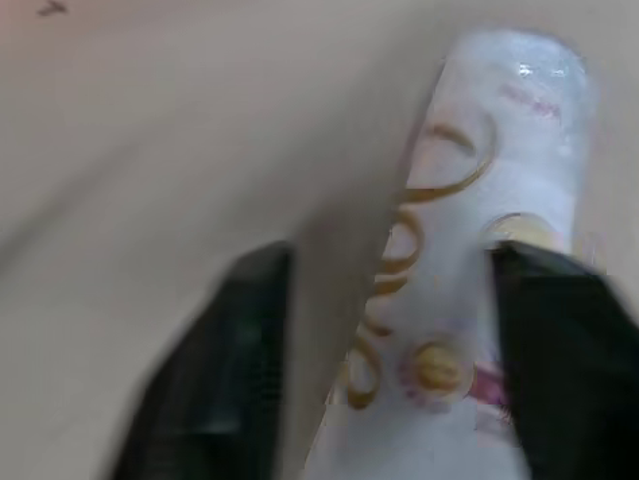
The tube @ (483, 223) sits 11.2 cm from the camera.
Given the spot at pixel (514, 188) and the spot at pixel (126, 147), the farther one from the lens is the spot at pixel (126, 147).
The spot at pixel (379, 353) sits 10.6 cm from the camera.
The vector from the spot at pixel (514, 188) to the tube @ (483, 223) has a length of 1.3 cm.
